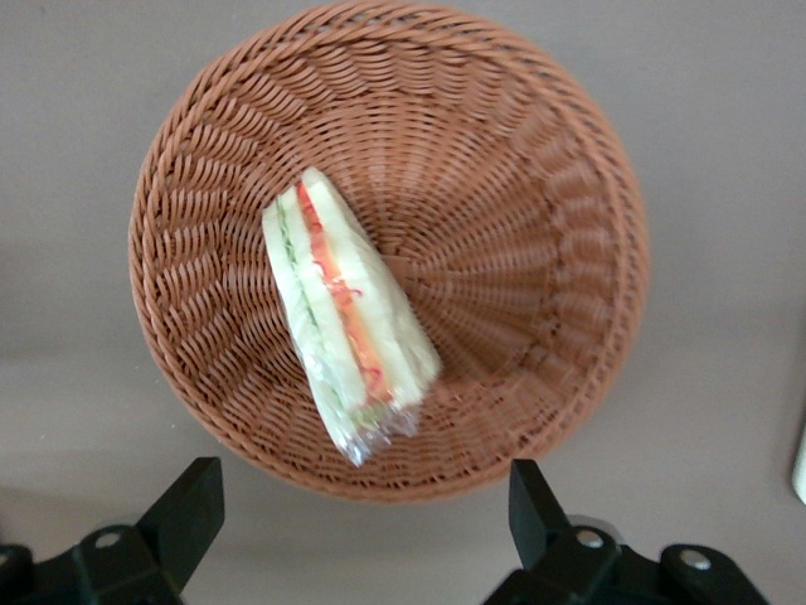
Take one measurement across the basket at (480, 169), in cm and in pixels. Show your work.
True size ≈ 28.6 cm
Edge pixels: (130, 251), (646, 251)
Size in the image = 646 − 130 = 516 px
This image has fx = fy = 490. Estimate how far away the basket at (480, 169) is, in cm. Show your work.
Depth = focal length × true size ÷ size in the image = 490 × 28.6 ÷ 516 = 27.2 cm
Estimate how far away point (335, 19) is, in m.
0.233
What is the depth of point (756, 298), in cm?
33.4
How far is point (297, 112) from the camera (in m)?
0.284
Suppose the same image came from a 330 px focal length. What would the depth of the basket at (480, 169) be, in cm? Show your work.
Depth = focal length × true size ÷ size in the image = 330 × 28.6 ÷ 516 = 18.3 cm
